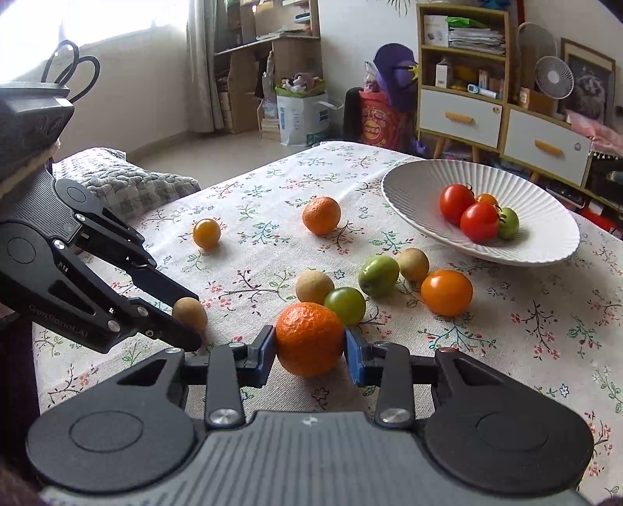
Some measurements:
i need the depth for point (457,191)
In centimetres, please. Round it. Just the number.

25

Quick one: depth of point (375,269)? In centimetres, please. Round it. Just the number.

20

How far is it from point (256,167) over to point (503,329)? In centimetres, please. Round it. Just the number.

140

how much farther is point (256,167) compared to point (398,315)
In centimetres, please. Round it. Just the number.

121

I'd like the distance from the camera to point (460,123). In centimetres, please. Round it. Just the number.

96

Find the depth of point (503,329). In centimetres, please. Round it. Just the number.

17

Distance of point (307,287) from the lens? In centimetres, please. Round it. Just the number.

20

